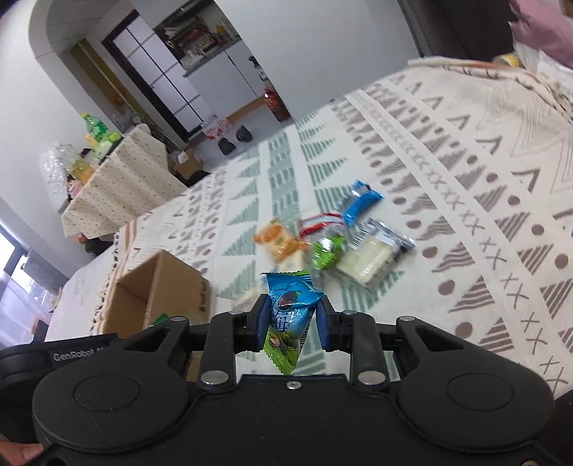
Along the camera's viewing axis, the spot at pixel <121, 48> is 216 centimeters out.
In this photo, of the spot at pixel <263, 221> and the spot at pixel <89, 98>, the one closer to the camera is the spot at pixel <263, 221>.
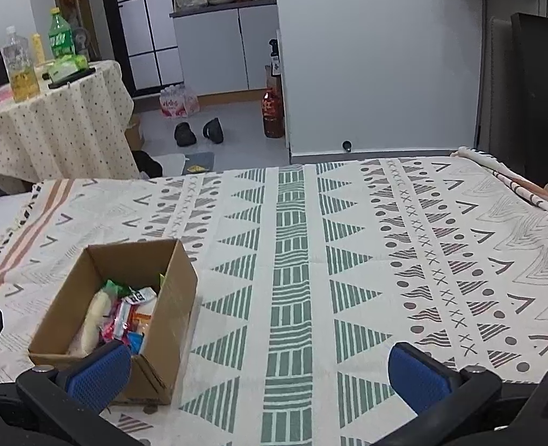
Along the camera's viewing axis, the spot at pixel <3, 69> is 122 centimeters out.
In this photo, of the spot at pixel <84, 59> and the spot at pixel <296, 232>, the one closer to the camera is the spot at pixel <296, 232>.
